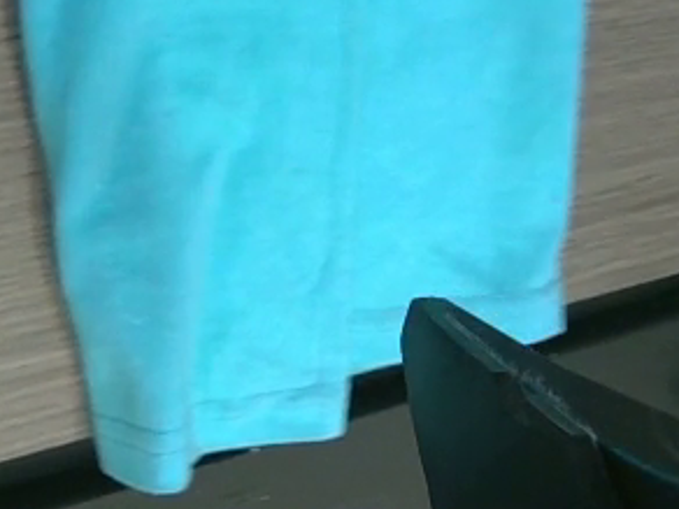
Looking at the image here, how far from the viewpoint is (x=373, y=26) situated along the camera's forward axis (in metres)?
0.27

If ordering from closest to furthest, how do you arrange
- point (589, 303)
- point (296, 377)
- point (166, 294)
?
1. point (166, 294)
2. point (296, 377)
3. point (589, 303)

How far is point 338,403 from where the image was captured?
294 millimetres

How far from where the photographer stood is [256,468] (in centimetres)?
29.9

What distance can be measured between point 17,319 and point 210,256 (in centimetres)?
5.7

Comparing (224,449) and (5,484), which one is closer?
(5,484)

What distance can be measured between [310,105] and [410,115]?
0.118ft

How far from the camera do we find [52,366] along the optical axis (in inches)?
10.02

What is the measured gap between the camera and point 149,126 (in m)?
0.24

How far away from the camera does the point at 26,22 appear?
21.9cm

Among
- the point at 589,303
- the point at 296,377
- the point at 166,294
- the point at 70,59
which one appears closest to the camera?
the point at 70,59

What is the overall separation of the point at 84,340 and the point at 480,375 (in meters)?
0.15

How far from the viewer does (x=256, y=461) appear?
0.30m

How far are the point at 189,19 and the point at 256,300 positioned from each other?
85mm

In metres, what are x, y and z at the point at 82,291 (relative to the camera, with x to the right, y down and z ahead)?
(-0.070, 0.010, 0.243)

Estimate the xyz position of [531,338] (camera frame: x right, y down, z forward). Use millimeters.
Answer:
(64, 28, 325)

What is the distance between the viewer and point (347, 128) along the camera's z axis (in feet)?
0.91

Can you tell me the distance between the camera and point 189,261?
0.25m

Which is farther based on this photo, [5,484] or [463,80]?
[463,80]

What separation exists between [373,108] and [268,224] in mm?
48

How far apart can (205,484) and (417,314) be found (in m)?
0.16

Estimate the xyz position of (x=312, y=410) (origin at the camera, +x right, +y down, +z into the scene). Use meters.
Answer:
(-0.009, 0.048, 0.290)
